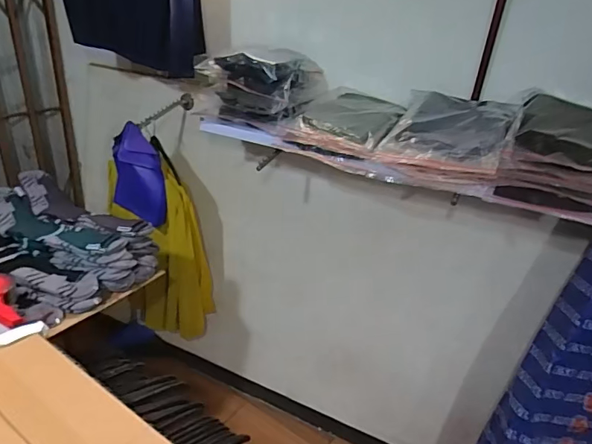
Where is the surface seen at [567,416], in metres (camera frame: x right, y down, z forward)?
(0.708, 0.508, 1.139)

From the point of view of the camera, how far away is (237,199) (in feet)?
5.768

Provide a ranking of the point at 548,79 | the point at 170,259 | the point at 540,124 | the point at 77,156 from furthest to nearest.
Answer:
the point at 77,156 → the point at 170,259 → the point at 548,79 → the point at 540,124

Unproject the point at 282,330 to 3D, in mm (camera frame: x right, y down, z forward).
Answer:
(-54, 445, 1821)

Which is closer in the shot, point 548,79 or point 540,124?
point 540,124

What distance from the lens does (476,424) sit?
1.479 meters

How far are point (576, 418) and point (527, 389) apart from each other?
0.156m

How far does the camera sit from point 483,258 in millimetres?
1417

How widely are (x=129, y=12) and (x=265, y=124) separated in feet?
1.716

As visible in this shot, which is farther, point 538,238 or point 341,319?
point 341,319

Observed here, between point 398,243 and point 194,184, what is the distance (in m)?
0.854

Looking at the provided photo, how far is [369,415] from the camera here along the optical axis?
1692mm

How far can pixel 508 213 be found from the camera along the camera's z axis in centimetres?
133.7

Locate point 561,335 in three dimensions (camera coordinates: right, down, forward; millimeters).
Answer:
(657, 281, 1082)

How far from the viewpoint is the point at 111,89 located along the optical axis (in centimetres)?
193.2

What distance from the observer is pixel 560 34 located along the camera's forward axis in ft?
3.713

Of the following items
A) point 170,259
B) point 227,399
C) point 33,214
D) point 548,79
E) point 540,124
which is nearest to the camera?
point 540,124

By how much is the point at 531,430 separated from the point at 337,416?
0.773 meters

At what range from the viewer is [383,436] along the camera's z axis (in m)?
1.657

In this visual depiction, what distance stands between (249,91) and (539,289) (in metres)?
1.060

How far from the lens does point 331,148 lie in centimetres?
121.1

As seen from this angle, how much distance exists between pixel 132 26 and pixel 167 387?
1040 mm
